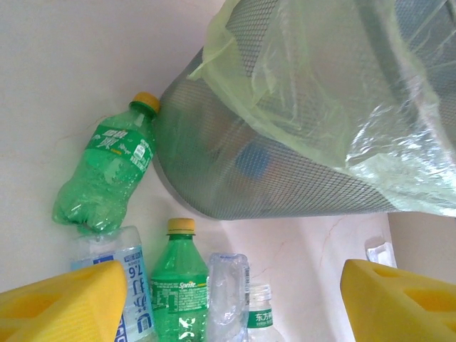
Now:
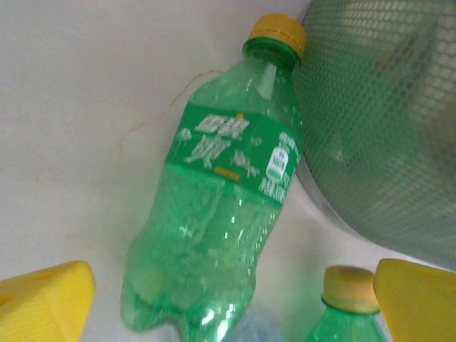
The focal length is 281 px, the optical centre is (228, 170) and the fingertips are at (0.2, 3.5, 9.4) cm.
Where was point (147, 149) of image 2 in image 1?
[72, 149]
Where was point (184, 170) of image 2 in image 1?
[95, 150]
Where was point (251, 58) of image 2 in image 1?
[132, 109]
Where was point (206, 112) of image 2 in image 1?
[108, 128]
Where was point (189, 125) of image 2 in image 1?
[99, 133]
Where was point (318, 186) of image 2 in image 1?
[169, 181]
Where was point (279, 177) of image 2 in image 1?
[140, 158]
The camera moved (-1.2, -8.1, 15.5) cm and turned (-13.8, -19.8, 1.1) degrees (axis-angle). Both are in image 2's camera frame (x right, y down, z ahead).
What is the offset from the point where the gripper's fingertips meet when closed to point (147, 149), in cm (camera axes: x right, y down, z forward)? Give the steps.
In image 1: (72, 149)
Lens distortion: small
Without the rotation = (72, 149) rotated by (13.8, 19.8, -1.1) degrees = (178, 86)
Parallax in y = 86 - 149 = -63 px
Pixels from centre = 86 - 170 = -84 px
Depth = (focal length * move down - pixels from centre * move ahead) / parallax = (281 * (-8.1) - (-84) * 15.5) / (-63) = (-2276.1 - (-1302)) / (-63) = -974.1 / (-63) = 15.5 cm
Right of the camera = (x - centre x) * depth / focal length = (147 - 228) * 15.5 / 281 = -4.5 cm
Down from the camera = (y - centre y) * depth / focal length = (149 - 170) * 15.5 / 281 = -1.2 cm
From the fingertips = (right, down, depth) - fingertips = (-4.5, -1.2, 15.5) - (0.2, 3.5, 9.4) = (-4.7, -4.7, 6.1) cm
If I closed now, would that point be between the fingertips? no
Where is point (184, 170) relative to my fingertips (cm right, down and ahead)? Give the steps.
In image 1: (95, 150)
Lens distortion: small
Without the rotation = (95, 150) rotated by (13.8, 19.8, -1.1) degrees = (197, 86)
Parallax in y = 86 - 170 = -84 px
Pixels from centre = 86 - 170 = -84 px
Depth = (focal length * move down - pixels from centre * move ahead) / parallax = (281 * (-8.1) - (-84) * 15.5) / (-84) = (-2276.1 - (-1302)) / (-84) = -974.1 / (-84) = 11.6 cm
Right of the camera = (x - centre x) * depth / focal length = (184 - 228) * 11.6 / 281 = -1.8 cm
Down from the camera = (y - centre y) * depth / focal length = (170 - 170) * 11.6 / 281 = 0.0 cm
From the fingertips = (right, down, depth) - fingertips = (-1.8, 0.0, 11.6) - (0.2, 3.5, 9.4) = (-2.0, -3.5, 2.2) cm
If I closed now, would that point be between the fingertips? no
